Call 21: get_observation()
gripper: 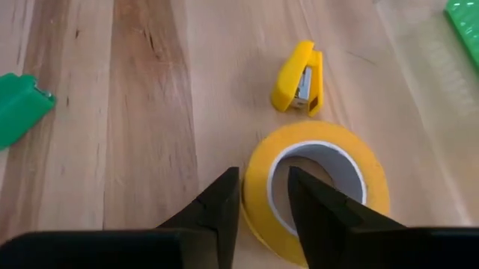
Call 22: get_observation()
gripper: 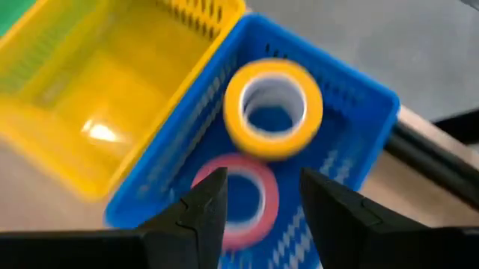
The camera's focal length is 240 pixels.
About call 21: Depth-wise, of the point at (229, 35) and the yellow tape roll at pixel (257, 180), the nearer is the yellow tape roll at pixel (257, 180).
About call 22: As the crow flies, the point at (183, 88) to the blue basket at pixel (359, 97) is 11.5 cm.
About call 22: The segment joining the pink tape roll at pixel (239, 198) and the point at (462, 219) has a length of 17.4 cm.
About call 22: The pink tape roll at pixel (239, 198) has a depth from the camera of 17.6 cm.
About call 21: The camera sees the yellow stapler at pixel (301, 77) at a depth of 13.0 cm.
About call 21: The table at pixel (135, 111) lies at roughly 12.7 cm from the camera.
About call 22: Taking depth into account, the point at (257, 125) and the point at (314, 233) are 11.6 cm apart.
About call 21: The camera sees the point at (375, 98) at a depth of 14.6 cm.
